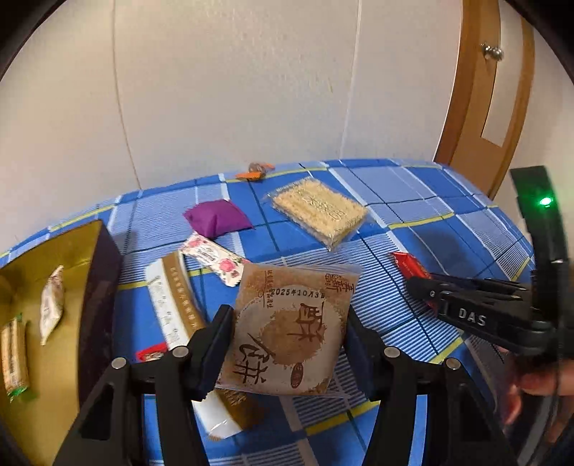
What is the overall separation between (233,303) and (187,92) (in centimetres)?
30.4

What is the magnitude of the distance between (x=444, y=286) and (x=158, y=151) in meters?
0.408

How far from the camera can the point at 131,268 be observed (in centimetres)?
19.2

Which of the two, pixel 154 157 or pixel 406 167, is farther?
pixel 406 167

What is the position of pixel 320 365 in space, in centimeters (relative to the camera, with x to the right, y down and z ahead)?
(1.7, 5.6, 9.4)

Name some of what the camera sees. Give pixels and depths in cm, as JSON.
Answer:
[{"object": "orange-wrapped candy", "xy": [257, 170], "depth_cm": 30.3}, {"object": "purple pouch", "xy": [215, 217], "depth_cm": 21.3}, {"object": "open box", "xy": [104, 287], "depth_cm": 14.4}, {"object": "rose-print packet", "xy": [215, 258], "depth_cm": 19.1}, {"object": "square beige pastry packet", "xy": [294, 294], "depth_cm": 11.0}, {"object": "long white-and-gold packet", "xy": [176, 308], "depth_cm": 15.8}]

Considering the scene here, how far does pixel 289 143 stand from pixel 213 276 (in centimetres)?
28.8

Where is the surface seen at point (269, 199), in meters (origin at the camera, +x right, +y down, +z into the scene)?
(-0.020, -0.065, 0.279)

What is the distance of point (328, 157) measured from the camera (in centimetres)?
41.9

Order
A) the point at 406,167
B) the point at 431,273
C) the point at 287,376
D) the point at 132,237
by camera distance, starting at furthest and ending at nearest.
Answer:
the point at 406,167
the point at 132,237
the point at 431,273
the point at 287,376

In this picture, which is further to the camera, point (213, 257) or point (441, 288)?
point (213, 257)

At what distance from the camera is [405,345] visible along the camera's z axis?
0.497 feet

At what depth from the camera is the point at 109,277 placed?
159mm

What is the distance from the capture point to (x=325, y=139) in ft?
1.265

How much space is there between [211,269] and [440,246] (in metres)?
0.275

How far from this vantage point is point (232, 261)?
192 millimetres

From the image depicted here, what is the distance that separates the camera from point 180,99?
0.801ft

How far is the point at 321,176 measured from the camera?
327 millimetres
